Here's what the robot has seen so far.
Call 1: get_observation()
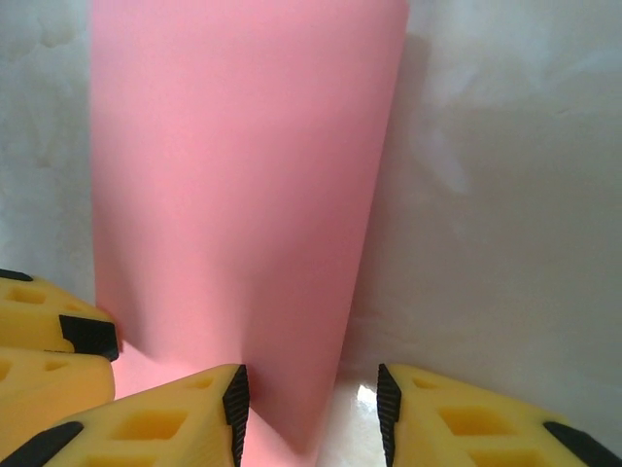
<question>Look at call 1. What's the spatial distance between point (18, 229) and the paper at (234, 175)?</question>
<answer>12.7 centimeters.</answer>
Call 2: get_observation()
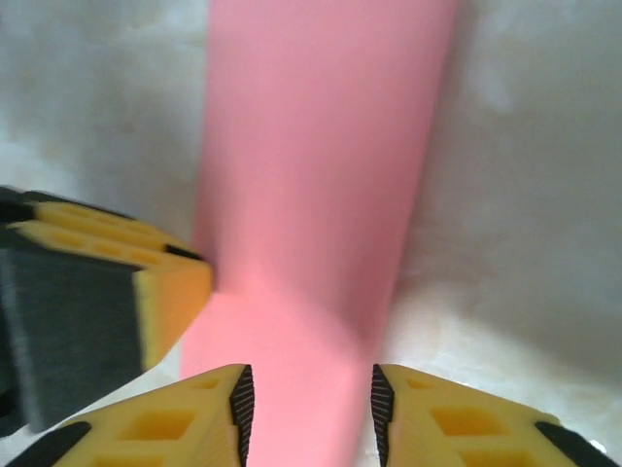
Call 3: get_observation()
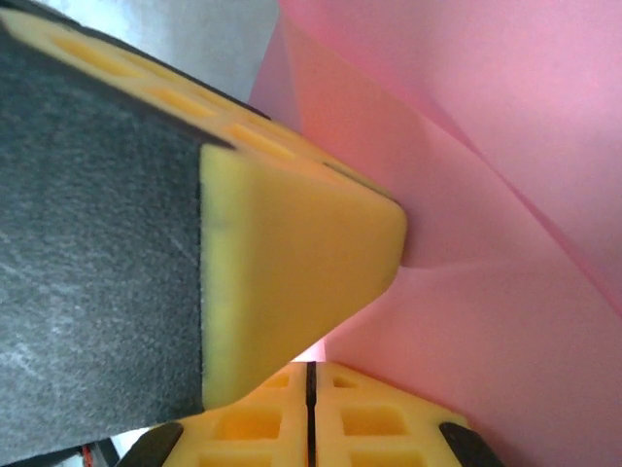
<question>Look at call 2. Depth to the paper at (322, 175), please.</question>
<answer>12.8 centimeters.</answer>
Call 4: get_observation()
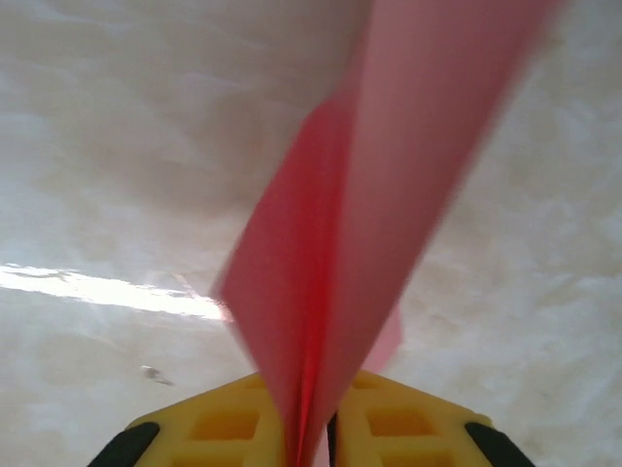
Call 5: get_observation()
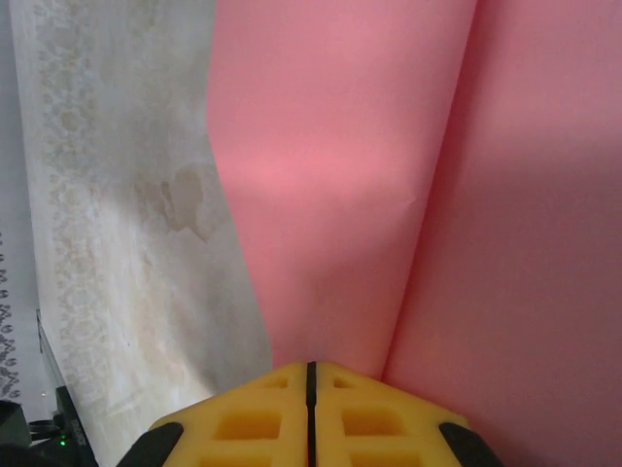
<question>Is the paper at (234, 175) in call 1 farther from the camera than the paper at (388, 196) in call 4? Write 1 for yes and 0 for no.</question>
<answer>0</answer>
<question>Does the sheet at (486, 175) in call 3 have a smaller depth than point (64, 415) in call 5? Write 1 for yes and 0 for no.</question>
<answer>1</answer>
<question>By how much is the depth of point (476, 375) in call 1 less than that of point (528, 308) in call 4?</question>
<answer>9.8 centimeters.</answer>
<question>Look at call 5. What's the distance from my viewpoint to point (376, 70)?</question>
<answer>8.3 centimeters.</answer>
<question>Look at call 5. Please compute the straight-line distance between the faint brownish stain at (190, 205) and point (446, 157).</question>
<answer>10.6 centimeters.</answer>
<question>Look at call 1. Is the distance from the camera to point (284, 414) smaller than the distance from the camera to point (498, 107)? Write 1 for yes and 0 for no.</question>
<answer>0</answer>
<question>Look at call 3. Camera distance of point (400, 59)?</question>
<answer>6.5 centimeters.</answer>
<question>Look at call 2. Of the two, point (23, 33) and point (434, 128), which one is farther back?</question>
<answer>Point (23, 33).</answer>
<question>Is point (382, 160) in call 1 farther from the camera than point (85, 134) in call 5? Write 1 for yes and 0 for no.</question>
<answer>0</answer>
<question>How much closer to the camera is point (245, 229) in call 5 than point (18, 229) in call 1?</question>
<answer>4.6 centimeters.</answer>
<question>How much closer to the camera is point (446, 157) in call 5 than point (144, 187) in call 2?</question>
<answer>10.1 centimeters.</answer>
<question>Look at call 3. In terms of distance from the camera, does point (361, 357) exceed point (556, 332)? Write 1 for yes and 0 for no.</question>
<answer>1</answer>
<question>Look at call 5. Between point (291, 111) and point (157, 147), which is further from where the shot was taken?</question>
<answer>Point (157, 147).</answer>
